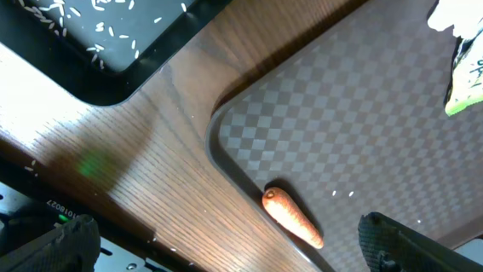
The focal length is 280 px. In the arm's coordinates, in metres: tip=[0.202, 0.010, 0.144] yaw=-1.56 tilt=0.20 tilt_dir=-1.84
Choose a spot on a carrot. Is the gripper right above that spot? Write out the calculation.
Carrot: pixel (280, 206)
Spot straight below the gripper: (190, 80)
Offset right in the picture ≈ 0.084 m
Offset up in the picture ≈ -0.130 m
Picture right, in the arm's axes = (cos(yaw), sin(yaw)) = (cos(-1.56), sin(-1.56)) = (0.011, -1.000)
Picture up, in the arm's axes = (-sin(yaw), cos(yaw)) = (1.000, 0.011)
Move = offset right × picture right + offset up × picture up = 0.084 × (0.011, -1.000) + (-0.130) × (1.000, 0.011) = (-0.129, -0.085) m
Target = tip + move = (0.202, 0.010) + (-0.129, -0.085) = (0.073, -0.075) m
Length of the move = √((-0.129)² + (-0.085)²) = 0.154 m
Lined up (within 0.02 m)? 0.154 ≥ 0.02, so no
